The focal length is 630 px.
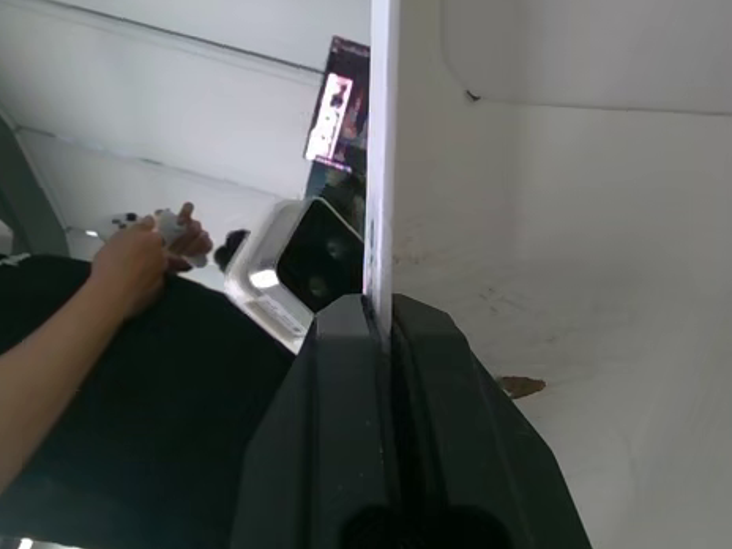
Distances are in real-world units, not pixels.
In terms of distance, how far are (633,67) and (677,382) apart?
6.1cm

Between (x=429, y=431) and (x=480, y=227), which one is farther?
(x=480, y=227)

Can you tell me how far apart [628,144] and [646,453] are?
0.059 meters

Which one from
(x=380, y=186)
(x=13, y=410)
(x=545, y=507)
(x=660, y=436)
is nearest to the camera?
(x=545, y=507)

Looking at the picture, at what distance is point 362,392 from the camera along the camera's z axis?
0.239 ft

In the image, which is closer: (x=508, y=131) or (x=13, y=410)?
(x=508, y=131)

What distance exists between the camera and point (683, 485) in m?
0.127

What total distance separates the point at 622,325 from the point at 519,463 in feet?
0.207

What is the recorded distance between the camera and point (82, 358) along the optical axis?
609mm

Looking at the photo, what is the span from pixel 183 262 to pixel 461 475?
0.785 metres

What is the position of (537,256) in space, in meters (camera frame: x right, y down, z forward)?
(0.032, -0.003, 0.118)

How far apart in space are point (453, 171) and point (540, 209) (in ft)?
0.059

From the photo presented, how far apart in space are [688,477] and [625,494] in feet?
0.045

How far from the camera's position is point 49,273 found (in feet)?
2.395

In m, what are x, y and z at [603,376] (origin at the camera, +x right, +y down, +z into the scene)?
(0.045, 0.019, 0.121)

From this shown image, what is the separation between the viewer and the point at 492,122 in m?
0.116

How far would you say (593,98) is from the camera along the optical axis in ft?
0.392

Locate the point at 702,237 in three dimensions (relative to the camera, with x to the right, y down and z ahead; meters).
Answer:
(0.065, -0.007, 0.125)

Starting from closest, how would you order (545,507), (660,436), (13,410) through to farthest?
(545,507) < (660,436) < (13,410)

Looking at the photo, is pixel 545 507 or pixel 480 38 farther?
pixel 480 38

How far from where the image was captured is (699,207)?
125 millimetres

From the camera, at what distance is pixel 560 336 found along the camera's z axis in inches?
4.70

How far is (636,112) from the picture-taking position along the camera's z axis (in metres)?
0.121
